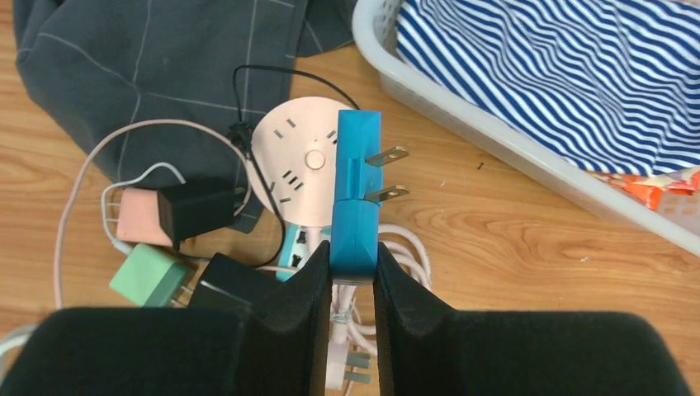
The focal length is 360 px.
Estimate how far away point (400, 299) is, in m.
0.09
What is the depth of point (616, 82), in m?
0.33
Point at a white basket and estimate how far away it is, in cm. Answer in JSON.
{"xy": [596, 194], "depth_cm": 24.9}
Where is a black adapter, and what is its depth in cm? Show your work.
Location: (200, 202)
Edges: (159, 220), (243, 198)
Size in pixels = sqrt((243 - 159)^2 + (220 - 198)^2) = 87 px
True size ≈ 6.7 cm
Depth = focal length * true size / size in pixels = 360 * 6.7 / 87 = 27.7 cm
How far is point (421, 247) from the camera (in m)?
0.31
